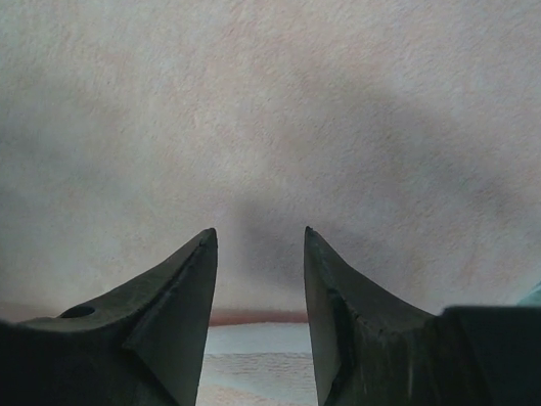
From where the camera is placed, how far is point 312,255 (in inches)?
4.68

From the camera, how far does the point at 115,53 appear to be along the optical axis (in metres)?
0.159

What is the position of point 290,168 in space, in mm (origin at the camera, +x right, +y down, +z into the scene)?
(9, -15, 172)

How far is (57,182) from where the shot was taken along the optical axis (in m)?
0.177

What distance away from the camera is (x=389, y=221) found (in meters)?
0.181

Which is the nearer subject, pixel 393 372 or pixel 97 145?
pixel 393 372

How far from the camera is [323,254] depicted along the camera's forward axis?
11.7 centimetres

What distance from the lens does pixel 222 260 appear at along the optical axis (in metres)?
0.188

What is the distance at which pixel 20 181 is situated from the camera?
17.7 cm

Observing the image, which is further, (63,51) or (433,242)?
(433,242)

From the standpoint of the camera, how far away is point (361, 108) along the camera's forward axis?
0.166 m

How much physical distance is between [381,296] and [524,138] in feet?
0.432

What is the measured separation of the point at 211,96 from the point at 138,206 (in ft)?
0.195

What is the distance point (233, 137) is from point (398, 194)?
2.99 inches

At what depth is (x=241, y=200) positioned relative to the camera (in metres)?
0.179

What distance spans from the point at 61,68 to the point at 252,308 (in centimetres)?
13.5

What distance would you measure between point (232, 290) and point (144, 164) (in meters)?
0.072

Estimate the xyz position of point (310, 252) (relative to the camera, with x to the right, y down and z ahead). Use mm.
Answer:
(13, 15, 127)

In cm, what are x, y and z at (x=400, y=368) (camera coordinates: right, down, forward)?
(1.5, 1.9, 4.7)

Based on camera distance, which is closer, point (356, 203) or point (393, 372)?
point (393, 372)

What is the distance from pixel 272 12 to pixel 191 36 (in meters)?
0.033

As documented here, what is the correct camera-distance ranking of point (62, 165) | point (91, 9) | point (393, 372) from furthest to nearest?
point (62, 165) > point (91, 9) > point (393, 372)

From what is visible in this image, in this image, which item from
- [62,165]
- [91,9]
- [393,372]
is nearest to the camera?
[393,372]
